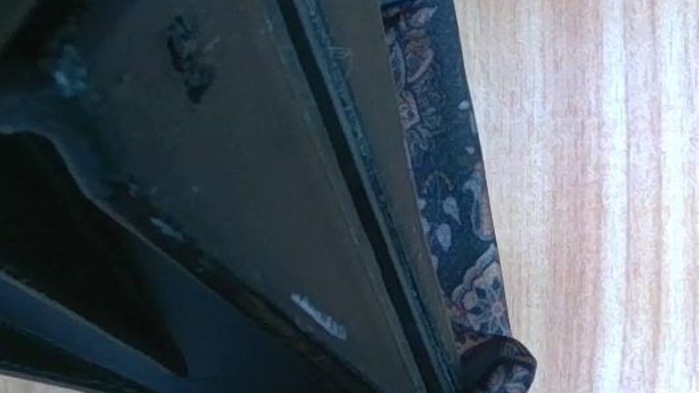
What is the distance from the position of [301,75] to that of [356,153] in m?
0.011

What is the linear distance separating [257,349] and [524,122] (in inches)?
3.46

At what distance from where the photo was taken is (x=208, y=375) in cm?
8.5

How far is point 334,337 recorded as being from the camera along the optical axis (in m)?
0.081

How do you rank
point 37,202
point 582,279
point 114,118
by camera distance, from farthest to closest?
point 582,279 → point 37,202 → point 114,118

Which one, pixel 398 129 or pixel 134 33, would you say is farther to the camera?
pixel 398 129

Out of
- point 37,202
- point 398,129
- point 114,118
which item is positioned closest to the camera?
point 114,118

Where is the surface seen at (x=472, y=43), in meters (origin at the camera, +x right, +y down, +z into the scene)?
(0.022, -0.026, 0.154)

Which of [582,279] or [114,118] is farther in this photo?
[582,279]

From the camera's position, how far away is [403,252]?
0.320 ft

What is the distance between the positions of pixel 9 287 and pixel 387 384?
1.57 inches

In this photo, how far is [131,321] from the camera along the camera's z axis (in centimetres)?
8.0

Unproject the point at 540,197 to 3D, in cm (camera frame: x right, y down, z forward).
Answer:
(3.4, 0.0, 15.3)

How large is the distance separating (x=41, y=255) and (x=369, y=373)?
0.113 feet

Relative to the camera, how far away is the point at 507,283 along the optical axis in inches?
6.03

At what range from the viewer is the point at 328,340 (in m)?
0.080

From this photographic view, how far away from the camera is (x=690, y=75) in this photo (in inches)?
5.98

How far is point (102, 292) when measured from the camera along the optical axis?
7.9cm

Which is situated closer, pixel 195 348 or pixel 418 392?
pixel 195 348

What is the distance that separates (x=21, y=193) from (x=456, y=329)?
0.087 m

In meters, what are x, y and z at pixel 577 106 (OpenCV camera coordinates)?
(0.040, -0.015, 0.153)

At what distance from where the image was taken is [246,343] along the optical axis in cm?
7.9
